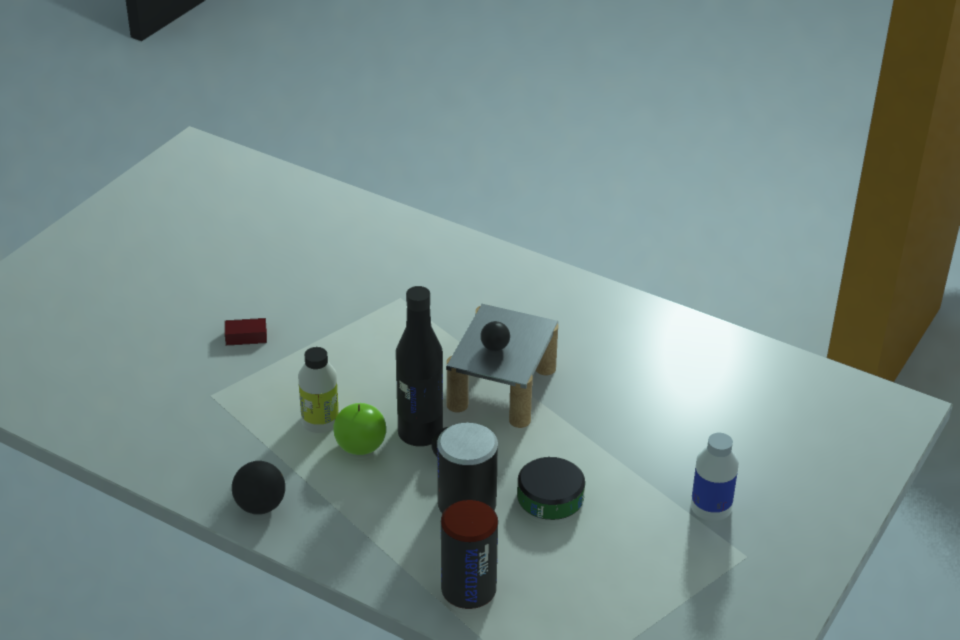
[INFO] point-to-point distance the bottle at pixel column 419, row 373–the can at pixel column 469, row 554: 0.29 m
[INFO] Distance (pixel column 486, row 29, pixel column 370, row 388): 2.50 m
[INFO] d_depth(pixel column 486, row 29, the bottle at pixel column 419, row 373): 2.50 m
